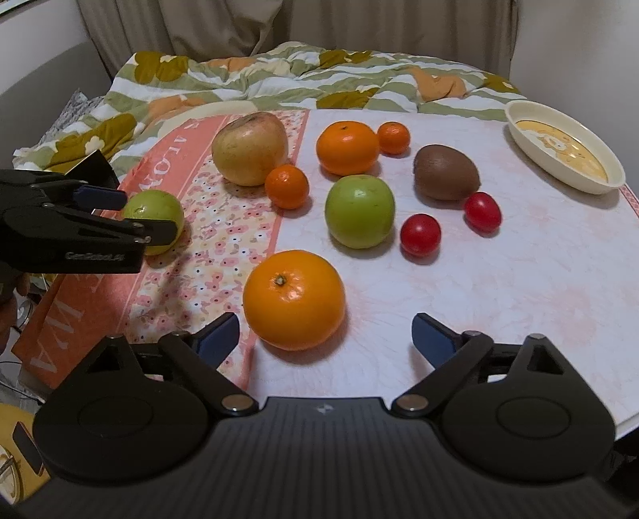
Prompt: Check whether the distance from the camera to point (473, 160) exceeds 23 cm. Write 1 for yes and 0 for no.
Response: 1

Prompt: Distance of point (483, 159) from camera < 20 cm? Write 1 for yes and 0 for no.
Response: 0

Prompt: Identify whichever of point (223, 287) and point (564, 202) lies farther from the camera.
Response: point (564, 202)

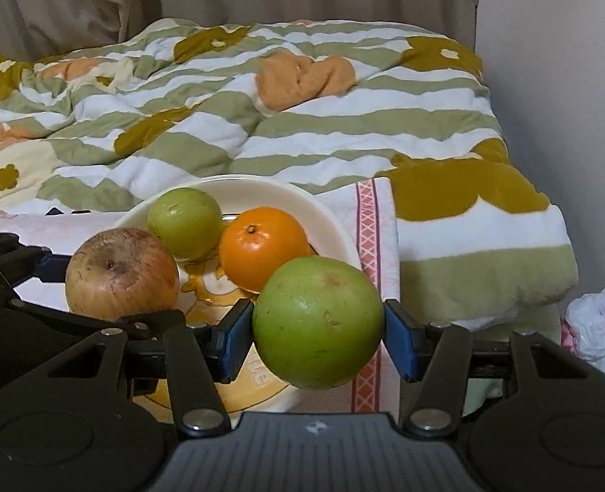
Prompt: Check whether the distance from the camera to point (99, 262) exceeds 10 cm. Write 1 for yes and 0 for no.
Response: 1

Prompt: Distance of point (501, 103) from camera < 50 cm? Write 1 for yes and 0 for no.
Response: 0

Prompt: Identify whichever of point (592, 473) and point (40, 71) lies farther from the camera.
Response: point (40, 71)

